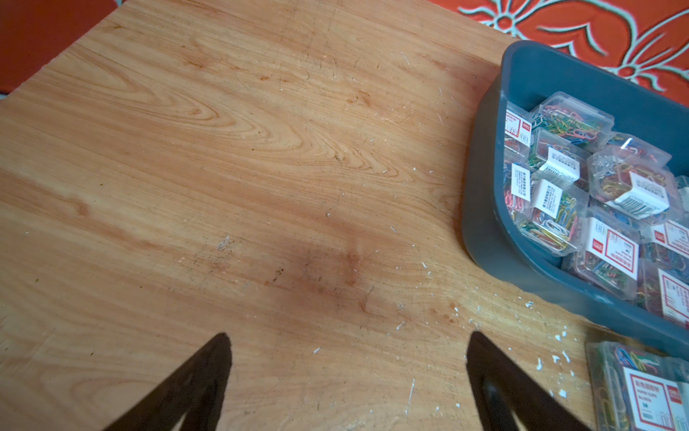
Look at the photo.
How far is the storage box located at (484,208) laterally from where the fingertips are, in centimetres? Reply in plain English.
In the left-right direction, the storage box located at (484,208) is displaced from the claw by 10.2cm right.

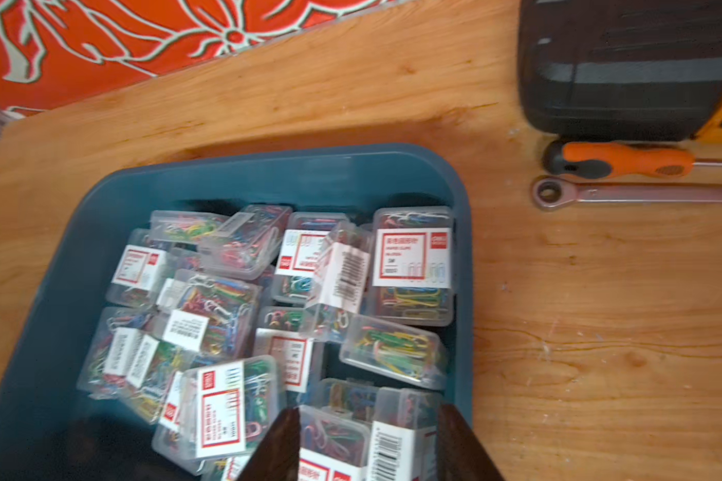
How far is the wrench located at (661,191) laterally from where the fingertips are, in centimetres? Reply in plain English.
In the left-right direction, the wrench located at (661,191) is displaced from the claw by 19.0cm right.

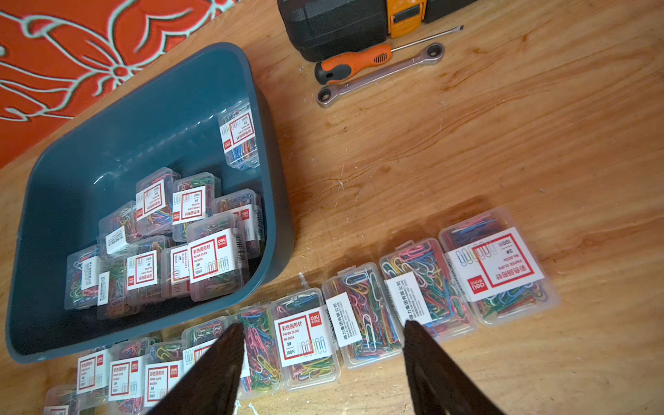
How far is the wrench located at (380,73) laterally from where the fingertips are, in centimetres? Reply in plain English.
In the left-right direction, the wrench located at (380,73) is displaced from the claw by 5.8cm right.

